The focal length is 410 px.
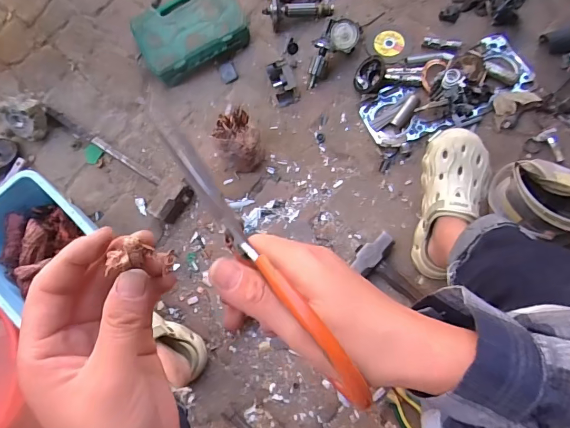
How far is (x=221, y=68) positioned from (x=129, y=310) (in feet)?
2.58

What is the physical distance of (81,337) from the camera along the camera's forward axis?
0.729 ft

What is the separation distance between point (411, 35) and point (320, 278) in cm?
77.1

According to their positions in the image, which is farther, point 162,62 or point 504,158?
point 162,62

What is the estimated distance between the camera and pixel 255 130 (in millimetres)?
763

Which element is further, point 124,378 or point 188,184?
point 188,184

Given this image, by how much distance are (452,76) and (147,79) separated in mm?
641

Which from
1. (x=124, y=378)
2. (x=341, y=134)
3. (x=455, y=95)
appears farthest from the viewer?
(x=341, y=134)

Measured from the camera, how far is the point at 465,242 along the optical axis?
50.4 cm

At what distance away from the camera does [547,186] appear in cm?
63.4

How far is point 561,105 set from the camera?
0.73m

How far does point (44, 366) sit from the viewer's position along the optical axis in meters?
0.20

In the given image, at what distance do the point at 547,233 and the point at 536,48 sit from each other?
381mm

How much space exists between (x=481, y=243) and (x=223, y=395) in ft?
1.74

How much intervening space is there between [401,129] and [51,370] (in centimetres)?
72.1

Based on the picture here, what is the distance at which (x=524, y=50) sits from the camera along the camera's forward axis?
77.2 cm

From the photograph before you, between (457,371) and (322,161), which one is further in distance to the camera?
(322,161)

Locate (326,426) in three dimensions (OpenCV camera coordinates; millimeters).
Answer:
(73, 373, 715)

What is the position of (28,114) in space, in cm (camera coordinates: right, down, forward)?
(-53.2, -20.7, 84.3)

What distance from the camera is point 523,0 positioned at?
78.5cm

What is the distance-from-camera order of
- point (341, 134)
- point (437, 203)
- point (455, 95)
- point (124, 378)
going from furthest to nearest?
point (341, 134) → point (455, 95) → point (437, 203) → point (124, 378)

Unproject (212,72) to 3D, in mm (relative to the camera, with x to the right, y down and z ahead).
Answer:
(-162, -313, 899)

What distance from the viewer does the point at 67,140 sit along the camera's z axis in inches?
35.33
